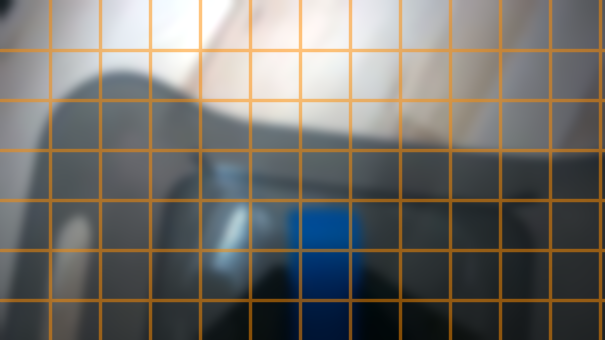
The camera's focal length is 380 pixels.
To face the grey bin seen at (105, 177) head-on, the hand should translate 6.7 cm left and 2.7 cm up.
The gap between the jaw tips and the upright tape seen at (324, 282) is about 1.6 cm.
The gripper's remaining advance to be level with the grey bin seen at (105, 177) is 1.6 cm.
